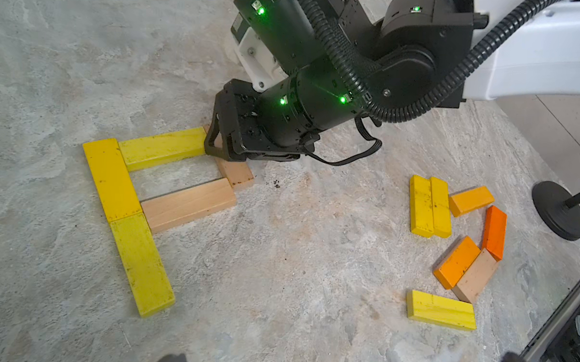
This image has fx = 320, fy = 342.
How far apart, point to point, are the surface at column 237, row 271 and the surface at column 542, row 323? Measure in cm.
Approximately 42.4 cm.
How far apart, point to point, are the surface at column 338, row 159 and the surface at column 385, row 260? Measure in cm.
Approximately 14.1 cm.
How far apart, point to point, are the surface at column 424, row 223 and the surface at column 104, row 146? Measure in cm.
Approximately 37.9 cm.
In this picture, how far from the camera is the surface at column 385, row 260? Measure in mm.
About 385 mm from the camera.
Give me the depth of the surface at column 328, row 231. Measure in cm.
38.2 cm, roughly.
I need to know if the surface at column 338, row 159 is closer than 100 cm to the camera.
yes
